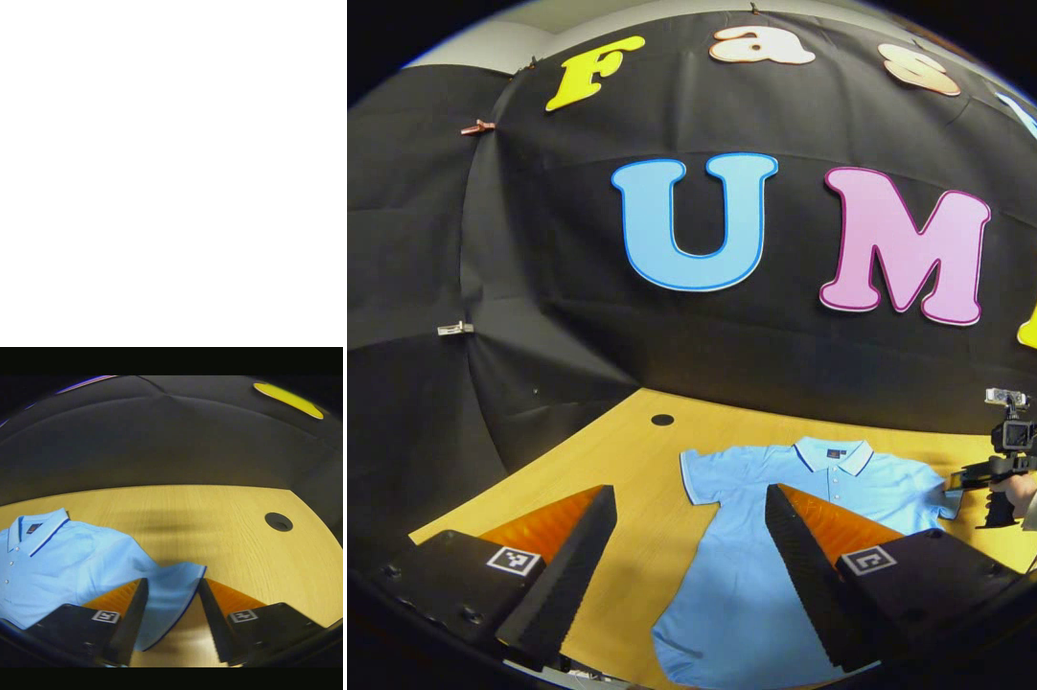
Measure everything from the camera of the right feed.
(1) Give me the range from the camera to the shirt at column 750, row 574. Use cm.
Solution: 27.6cm
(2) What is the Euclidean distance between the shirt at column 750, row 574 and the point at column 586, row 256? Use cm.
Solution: 73.0cm
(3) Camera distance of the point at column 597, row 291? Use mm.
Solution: 677mm
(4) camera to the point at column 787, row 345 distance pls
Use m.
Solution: 0.607m
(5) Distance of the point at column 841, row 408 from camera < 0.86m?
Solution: yes
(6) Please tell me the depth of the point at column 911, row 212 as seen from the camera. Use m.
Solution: 0.402m
